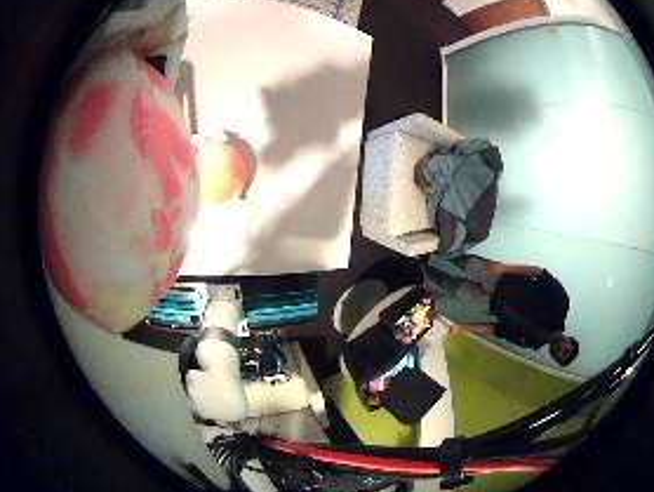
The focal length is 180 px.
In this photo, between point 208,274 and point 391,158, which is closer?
point 208,274

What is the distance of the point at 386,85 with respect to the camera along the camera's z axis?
111.3 centimetres

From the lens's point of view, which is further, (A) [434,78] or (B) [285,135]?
(A) [434,78]

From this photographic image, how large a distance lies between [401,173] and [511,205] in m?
1.223

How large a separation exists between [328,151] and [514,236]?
176.3cm

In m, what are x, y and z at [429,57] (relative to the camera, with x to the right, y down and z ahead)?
(1.205, -2.310, 1.117)

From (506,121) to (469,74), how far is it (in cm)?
84.9

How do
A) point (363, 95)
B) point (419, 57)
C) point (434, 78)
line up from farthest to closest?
point (434, 78)
point (419, 57)
point (363, 95)

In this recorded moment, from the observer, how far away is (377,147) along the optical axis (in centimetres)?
100.8

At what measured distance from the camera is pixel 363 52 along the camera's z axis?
1.103ft

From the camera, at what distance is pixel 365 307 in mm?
1711

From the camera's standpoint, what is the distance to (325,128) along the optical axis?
1.306 feet

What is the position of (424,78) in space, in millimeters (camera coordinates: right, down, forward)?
(1059, -1865, 1202)

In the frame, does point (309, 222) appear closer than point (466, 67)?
Yes

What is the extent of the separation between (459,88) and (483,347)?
115.66 inches

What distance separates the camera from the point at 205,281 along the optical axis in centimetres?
46.2

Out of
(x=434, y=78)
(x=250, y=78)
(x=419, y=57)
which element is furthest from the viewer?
(x=434, y=78)

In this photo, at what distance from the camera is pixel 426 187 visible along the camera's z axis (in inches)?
36.55

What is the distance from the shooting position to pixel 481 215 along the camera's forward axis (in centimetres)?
89.9

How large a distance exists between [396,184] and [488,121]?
1491 millimetres

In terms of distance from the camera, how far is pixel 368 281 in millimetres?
1620

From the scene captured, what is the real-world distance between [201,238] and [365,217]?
1082 mm

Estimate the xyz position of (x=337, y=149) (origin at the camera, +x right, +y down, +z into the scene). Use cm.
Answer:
(2.3, -25.9, 43.0)
